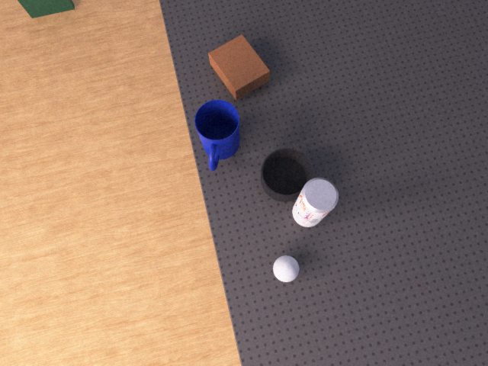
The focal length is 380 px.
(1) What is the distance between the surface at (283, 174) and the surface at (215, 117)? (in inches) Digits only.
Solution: 6.4
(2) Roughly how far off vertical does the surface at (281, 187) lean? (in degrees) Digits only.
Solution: 90
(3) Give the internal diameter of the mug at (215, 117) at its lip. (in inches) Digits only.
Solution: 2.8
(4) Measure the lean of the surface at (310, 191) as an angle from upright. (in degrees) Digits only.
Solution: 90
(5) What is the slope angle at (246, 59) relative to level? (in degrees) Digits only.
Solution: 0
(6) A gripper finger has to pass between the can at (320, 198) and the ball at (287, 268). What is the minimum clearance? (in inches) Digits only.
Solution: 2.3
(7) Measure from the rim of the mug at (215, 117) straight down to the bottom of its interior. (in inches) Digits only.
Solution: 3.7
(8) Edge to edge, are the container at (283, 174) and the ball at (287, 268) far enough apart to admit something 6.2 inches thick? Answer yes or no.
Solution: No
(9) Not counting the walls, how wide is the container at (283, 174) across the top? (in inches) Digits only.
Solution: 3.2
